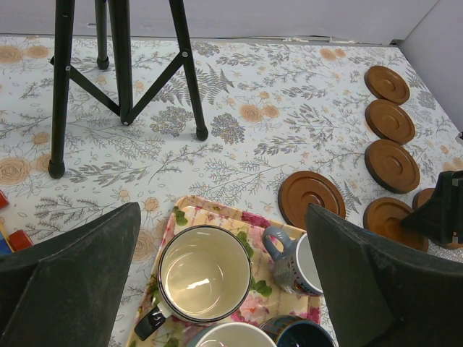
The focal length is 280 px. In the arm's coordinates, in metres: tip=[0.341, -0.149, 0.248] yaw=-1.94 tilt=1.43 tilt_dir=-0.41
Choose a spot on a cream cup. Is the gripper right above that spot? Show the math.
Cream cup: pixel (204, 273)
Going straight down, the gripper lands at: (172, 283)
Offset right in the image ≈ 0.037 m
Offset up in the image ≈ 0.013 m
Image right, in the arm's axes = (cos(yaw), sin(yaw)) = (cos(-1.94), sin(-1.94)) = (-0.361, -0.933)
Image up, in the arm's axes = (-sin(yaw), cos(yaw)) = (0.933, -0.361)
Move = offset right × image right + offset up × image up = 0.037 × (-0.361, -0.933) + 0.013 × (0.933, -0.361) = (-0.001, -0.039) m
New position = tip + move = (0.341, -0.149) + (-0.001, -0.039) = (0.340, -0.188) m
Length of the move = √((-0.001)² + (-0.039)²) = 0.039 m
Lined up (within 0.02 m)? 0.039 ≥ 0.02, so no
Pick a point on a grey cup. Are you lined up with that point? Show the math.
Grey cup: pixel (300, 264)
Going straight down, the gripper lands at: (172, 283)
Offset right in the image ≈ 0.121 m
Offset up in the image ≈ 0.011 m
Image right, in the arm's axes = (cos(yaw), sin(yaw)) = (cos(-1.94), sin(-1.94)) = (-0.361, -0.933)
Image up, in the arm's axes = (-sin(yaw), cos(yaw)) = (0.933, -0.361)
Move = offset right × image right + offset up × image up = 0.121 × (-0.361, -0.933) + 0.011 × (0.933, -0.361) = (-0.033, -0.117) m
New position = tip + move = (0.341, -0.149) + (-0.033, -0.117) = (0.308, -0.266) m
Length of the move = √((-0.033)² + (-0.117)²) = 0.122 m
Lined up (within 0.02 m)? 0.122 ≥ 0.02, so no
